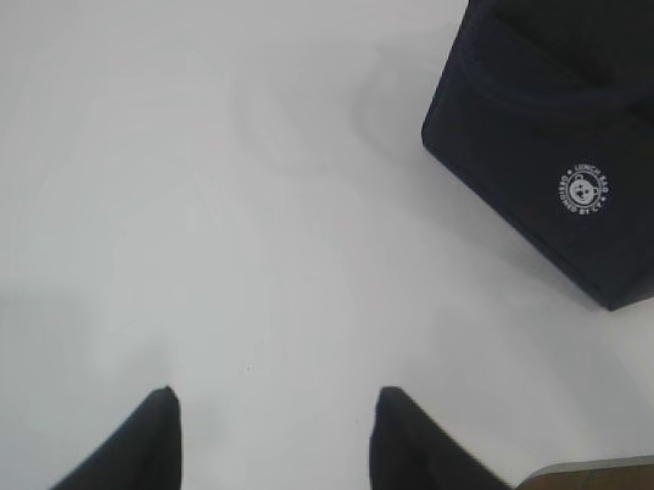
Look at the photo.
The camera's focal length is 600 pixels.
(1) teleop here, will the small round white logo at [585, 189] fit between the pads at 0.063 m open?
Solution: Yes
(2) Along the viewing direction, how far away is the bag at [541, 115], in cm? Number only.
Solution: 38.8
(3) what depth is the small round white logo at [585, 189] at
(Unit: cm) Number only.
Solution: 38.9
